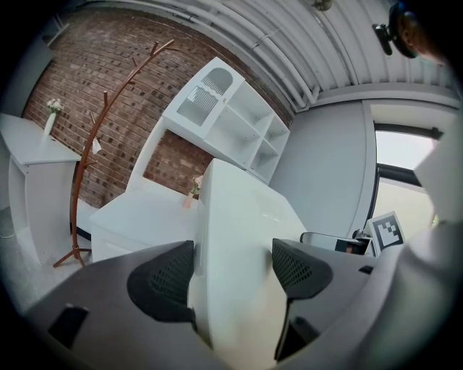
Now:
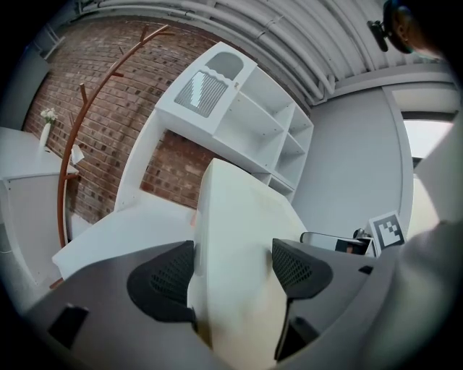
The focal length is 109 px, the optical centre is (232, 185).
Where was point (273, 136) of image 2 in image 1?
[252, 140]
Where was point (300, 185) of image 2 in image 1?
[272, 182]
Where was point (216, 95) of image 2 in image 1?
[209, 107]
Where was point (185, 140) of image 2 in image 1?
[181, 139]
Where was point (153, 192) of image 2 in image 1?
[152, 179]
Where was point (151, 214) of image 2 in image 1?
[152, 196]
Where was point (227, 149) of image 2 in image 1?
[214, 149]
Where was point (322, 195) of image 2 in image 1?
[292, 190]
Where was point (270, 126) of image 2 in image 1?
[250, 132]
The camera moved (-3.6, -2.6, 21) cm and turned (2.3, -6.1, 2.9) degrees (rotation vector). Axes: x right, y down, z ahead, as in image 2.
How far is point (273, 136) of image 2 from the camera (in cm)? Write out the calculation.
Same point in image 1: (252, 140)
Lens distortion: too large to triangulate
Depth ≈ 73.9 cm
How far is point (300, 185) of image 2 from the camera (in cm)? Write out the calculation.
Same point in image 1: (272, 182)
Lens distortion: too large to triangulate
Depth ≈ 105.8 cm
